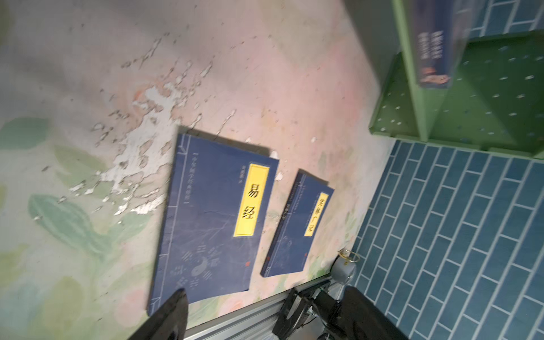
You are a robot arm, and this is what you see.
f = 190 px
Query: How far is the book @ <308, 200> from the end of the gripper fingers (cm)? Just the number.
Result: 28.0
